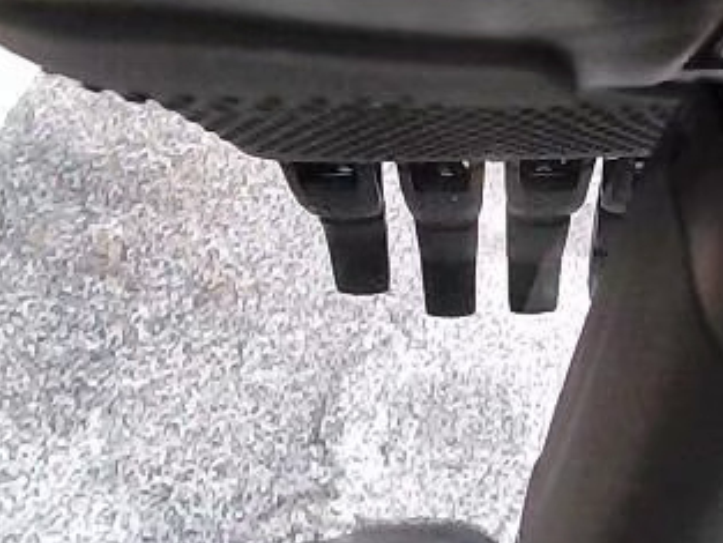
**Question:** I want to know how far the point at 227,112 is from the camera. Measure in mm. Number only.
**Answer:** 85

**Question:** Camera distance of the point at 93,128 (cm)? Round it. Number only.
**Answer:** 59

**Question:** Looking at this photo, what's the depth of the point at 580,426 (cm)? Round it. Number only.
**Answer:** 6

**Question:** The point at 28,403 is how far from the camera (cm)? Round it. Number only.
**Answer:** 51

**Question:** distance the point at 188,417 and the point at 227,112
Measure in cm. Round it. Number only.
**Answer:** 44

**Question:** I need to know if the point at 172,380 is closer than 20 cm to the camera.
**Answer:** no

